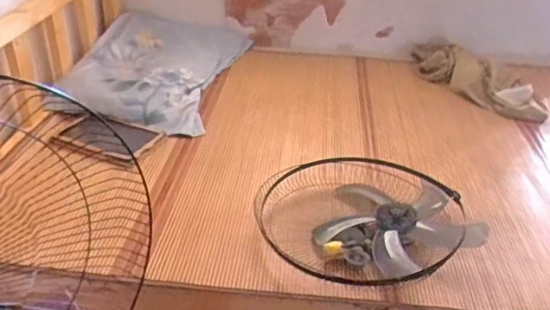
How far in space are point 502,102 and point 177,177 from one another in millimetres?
881

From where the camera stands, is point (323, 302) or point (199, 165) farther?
point (199, 165)

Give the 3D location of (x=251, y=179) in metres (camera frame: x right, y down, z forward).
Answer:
(-0.055, 0.057, 1.191)

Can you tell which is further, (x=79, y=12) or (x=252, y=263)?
(x=79, y=12)

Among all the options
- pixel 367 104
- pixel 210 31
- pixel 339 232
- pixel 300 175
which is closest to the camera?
pixel 339 232

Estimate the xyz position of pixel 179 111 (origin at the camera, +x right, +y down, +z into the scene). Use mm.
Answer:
(-261, -119, 1417)

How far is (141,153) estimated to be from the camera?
1245mm

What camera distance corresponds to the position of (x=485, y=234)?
1.00 metres

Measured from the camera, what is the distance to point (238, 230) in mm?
1029

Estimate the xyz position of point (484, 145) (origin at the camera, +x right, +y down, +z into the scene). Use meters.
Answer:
(0.528, -0.025, 1.302)

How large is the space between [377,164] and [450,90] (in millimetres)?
512

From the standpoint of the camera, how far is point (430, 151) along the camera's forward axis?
130.4 centimetres

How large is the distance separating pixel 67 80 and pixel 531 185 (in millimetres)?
1205

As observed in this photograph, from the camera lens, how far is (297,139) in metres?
1.35

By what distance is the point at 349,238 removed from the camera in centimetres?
105.3

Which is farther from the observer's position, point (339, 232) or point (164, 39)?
point (164, 39)

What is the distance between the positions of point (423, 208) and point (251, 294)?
0.42 metres

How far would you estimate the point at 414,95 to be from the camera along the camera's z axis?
1540 millimetres

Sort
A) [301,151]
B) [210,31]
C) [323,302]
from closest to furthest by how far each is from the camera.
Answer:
[323,302] → [301,151] → [210,31]

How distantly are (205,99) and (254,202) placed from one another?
51.2cm

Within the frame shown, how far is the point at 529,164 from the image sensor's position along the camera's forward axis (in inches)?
48.17

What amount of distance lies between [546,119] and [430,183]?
1.447 feet

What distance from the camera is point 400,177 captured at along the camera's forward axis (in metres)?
1.16
